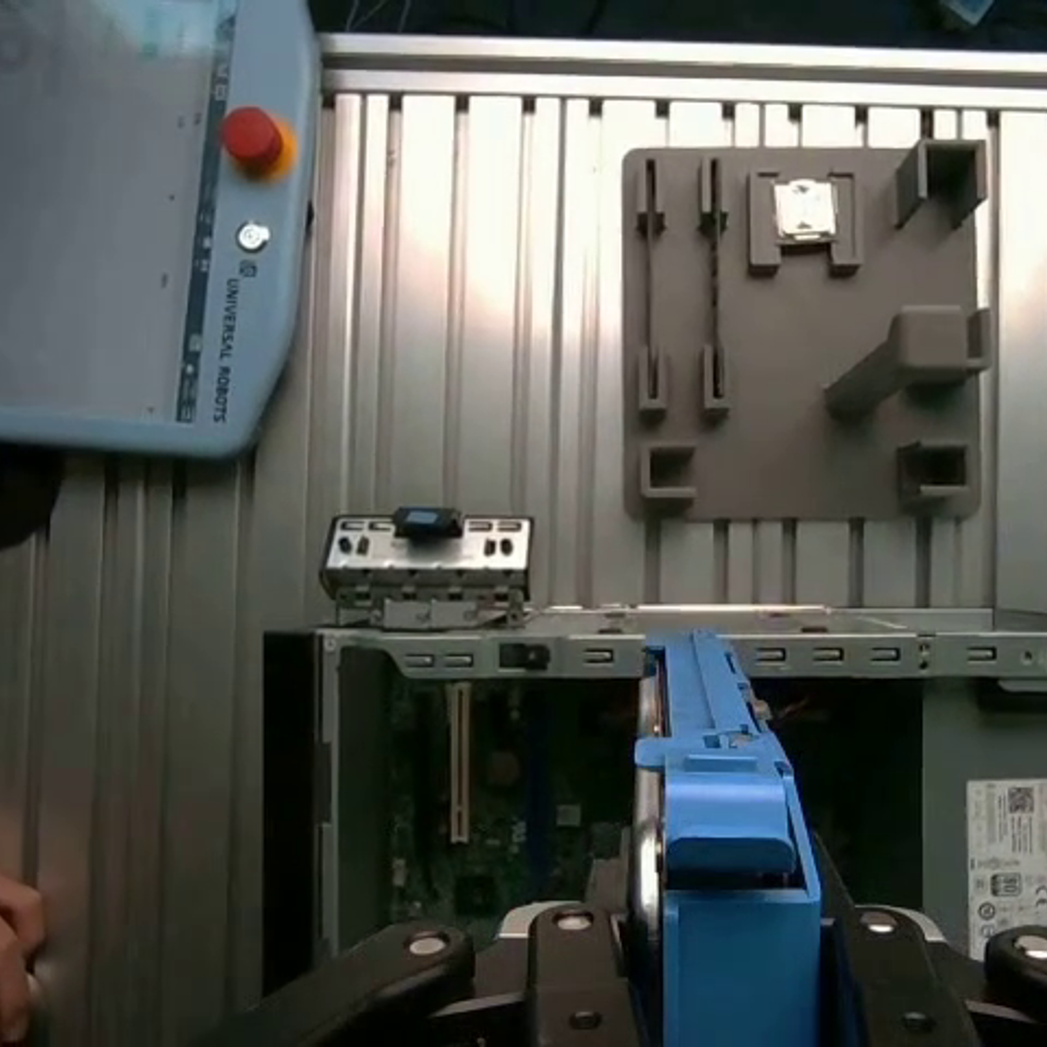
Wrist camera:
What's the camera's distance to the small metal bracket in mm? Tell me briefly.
370mm.

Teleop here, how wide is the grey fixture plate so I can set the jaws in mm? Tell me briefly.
That'd be about 204mm.

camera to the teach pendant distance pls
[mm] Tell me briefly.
474mm or so.

